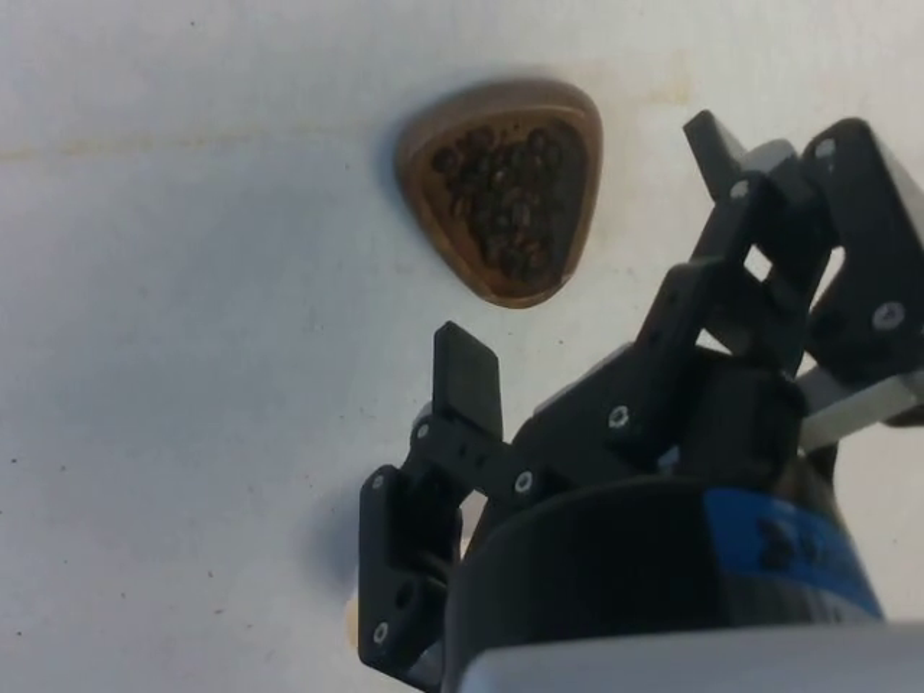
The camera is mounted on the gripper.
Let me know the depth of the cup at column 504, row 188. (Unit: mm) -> 338 millimeters
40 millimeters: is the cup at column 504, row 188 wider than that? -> yes
